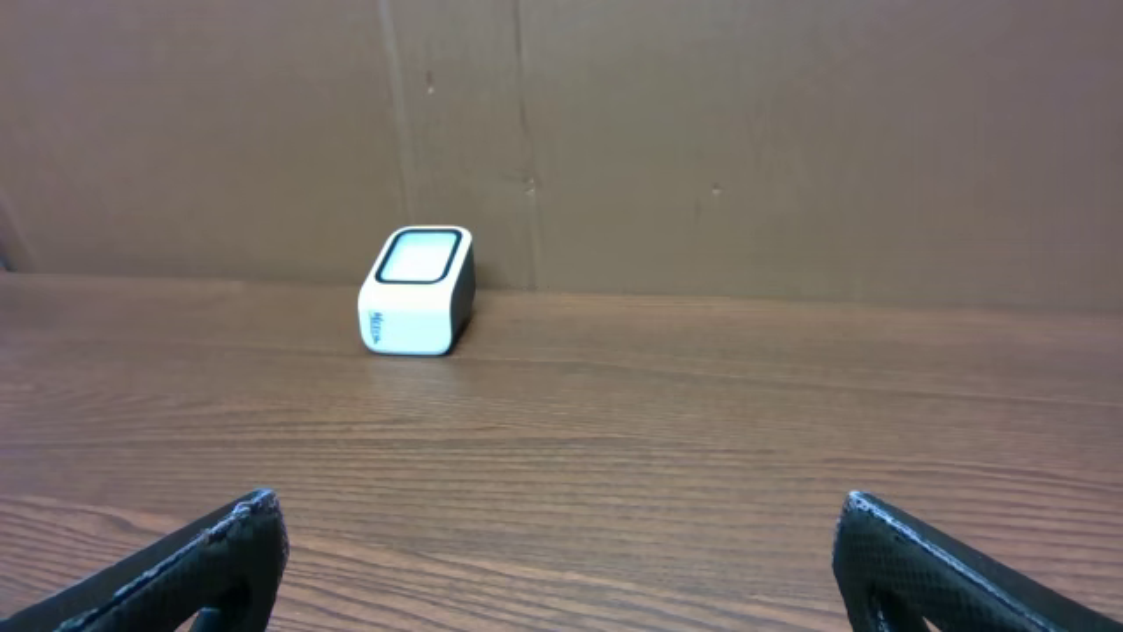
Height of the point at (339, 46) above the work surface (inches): 10.6
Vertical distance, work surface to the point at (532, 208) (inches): 3.8
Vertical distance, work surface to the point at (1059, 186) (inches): 4.8
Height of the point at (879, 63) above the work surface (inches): 9.1
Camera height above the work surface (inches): 10.1
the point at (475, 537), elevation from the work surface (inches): 0.0
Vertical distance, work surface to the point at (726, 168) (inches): 5.4
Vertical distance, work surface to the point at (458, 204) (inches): 3.9
